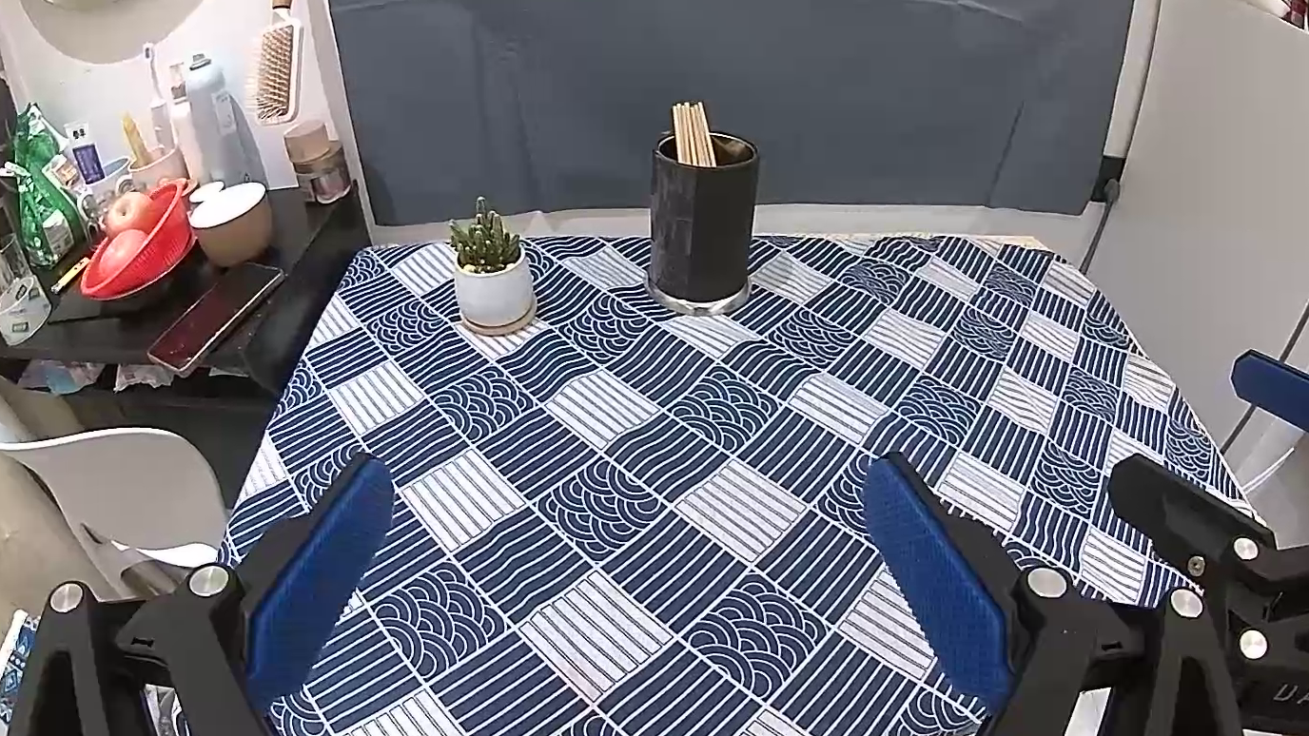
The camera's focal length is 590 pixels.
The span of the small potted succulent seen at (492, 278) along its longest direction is 5.3 inches.
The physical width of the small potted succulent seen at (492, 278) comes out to 2.8 inches.
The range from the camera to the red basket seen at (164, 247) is 19.4 inches.
